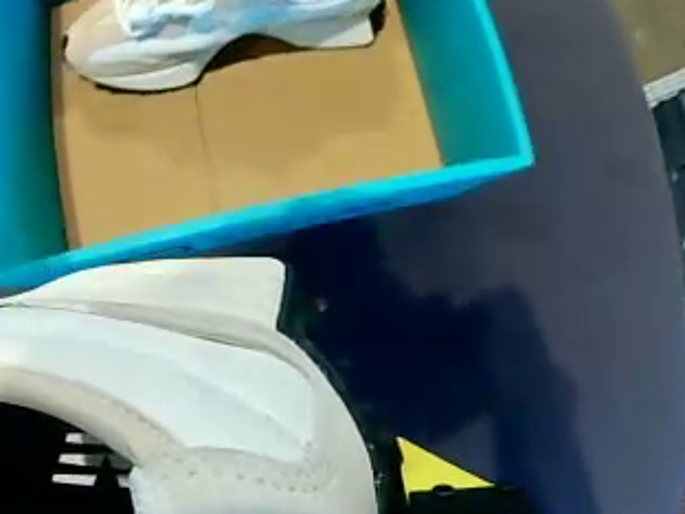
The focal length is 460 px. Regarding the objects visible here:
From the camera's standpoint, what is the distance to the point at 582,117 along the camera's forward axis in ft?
1.491

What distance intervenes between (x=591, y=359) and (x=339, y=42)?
41.8 centimetres

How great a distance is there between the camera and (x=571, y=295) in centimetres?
44.4

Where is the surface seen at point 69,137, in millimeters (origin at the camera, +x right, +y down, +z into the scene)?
(-252, -112, 364)

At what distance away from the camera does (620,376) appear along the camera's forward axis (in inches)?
17.87

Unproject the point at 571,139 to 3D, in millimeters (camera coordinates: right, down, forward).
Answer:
(250, -130, 451)

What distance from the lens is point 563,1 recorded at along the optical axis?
460 mm

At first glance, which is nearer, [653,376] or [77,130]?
[77,130]

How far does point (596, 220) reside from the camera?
452mm

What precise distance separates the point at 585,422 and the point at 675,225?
0.274 metres

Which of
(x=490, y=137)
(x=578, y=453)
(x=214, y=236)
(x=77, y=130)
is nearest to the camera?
(x=214, y=236)

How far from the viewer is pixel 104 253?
0.242 m

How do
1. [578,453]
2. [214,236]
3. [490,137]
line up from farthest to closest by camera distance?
1. [578,453]
2. [490,137]
3. [214,236]

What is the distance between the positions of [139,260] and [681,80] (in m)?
1.429

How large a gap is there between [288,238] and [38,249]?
0.212 metres

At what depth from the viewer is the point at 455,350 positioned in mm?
421

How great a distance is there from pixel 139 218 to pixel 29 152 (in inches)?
4.54

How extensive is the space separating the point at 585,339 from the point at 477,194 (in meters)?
0.200

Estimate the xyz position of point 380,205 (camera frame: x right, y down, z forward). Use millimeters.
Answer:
(28, -38, 340)

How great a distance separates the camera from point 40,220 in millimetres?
315

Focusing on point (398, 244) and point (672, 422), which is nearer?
point (398, 244)

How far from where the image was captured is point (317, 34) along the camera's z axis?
37.7cm
